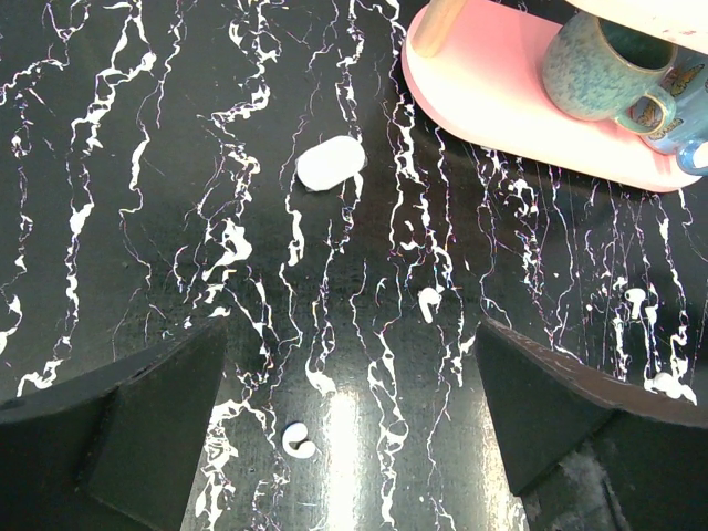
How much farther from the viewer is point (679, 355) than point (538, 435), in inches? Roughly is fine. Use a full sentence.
The extra depth of point (679, 355) over point (538, 435) is 14 inches.
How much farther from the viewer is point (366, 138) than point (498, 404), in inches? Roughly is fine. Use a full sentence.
The extra depth of point (366, 138) over point (498, 404) is 12 inches.
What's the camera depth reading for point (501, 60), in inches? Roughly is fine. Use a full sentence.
The distance between the lens and point (501, 60) is 18 inches.
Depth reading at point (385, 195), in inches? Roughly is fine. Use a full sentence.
Point (385, 195) lies at roughly 17 inches from the camera.
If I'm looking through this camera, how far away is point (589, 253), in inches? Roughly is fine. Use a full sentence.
The photo places point (589, 253) at a depth of 18 inches.
